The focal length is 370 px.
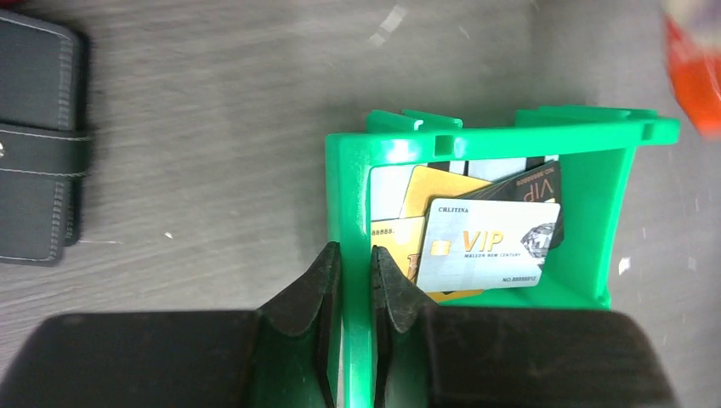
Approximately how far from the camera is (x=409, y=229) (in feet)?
0.629

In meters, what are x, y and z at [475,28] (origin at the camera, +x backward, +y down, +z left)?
(-0.196, -0.095, -0.062)

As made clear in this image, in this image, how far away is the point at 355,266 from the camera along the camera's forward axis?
12.7 cm

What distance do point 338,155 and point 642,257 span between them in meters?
0.273

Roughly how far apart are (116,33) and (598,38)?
0.254 meters

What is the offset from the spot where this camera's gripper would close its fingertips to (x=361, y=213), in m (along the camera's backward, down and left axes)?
(0.029, -0.015, -0.003)

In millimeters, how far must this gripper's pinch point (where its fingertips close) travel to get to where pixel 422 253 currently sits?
60

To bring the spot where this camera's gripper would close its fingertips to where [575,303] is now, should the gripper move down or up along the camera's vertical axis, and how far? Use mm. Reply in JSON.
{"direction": "down", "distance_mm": 39}

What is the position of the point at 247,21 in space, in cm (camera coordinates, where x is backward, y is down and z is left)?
(-17.3, -8.8, 5.3)

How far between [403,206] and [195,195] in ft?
0.357

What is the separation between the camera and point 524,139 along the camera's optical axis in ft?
0.433

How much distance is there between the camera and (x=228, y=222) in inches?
7.92

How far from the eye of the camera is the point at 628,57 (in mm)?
219

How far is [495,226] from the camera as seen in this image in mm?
202

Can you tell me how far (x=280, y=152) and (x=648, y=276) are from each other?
0.947 feet

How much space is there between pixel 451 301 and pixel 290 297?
0.147 metres

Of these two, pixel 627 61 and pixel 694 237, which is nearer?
pixel 627 61

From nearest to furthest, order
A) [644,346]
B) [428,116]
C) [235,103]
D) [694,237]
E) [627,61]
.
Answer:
[644,346] < [428,116] < [235,103] < [627,61] < [694,237]

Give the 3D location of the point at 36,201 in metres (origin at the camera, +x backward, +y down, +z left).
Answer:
(-0.156, -0.002, 0.139)

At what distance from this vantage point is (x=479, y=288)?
0.705ft

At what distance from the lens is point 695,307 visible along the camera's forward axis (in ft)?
0.985

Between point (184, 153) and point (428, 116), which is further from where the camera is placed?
point (184, 153)

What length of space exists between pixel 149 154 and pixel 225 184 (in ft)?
0.128

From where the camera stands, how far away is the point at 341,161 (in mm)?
114

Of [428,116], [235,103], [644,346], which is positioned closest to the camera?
[644,346]

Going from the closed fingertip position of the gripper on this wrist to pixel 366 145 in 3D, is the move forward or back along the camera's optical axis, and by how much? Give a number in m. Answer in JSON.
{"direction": "back", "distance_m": 0.035}

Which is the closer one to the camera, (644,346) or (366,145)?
(644,346)
